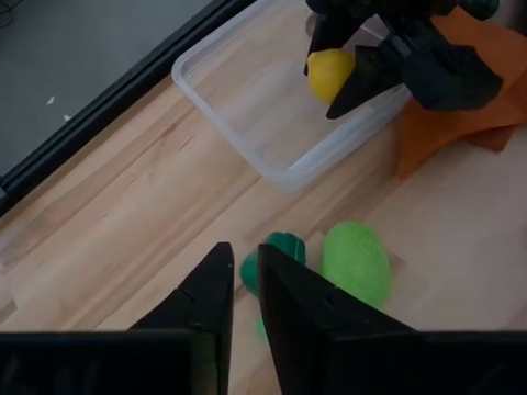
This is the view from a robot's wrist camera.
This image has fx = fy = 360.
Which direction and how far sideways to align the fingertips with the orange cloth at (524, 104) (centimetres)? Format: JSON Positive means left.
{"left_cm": -22.8}
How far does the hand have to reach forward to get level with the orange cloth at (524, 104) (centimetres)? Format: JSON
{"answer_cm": 18.4}
